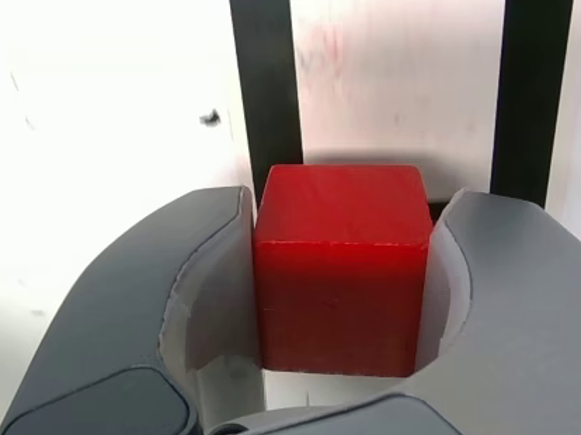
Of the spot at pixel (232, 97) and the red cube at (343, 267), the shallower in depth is the red cube at (343, 267).
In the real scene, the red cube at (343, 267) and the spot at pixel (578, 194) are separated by 4.3 inches, point to point.
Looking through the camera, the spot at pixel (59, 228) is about 8.1 inches away.
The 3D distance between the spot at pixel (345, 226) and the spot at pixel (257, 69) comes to 3.0 inches.
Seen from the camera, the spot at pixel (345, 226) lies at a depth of 4.8 inches.
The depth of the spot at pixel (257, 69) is 6.9 inches.
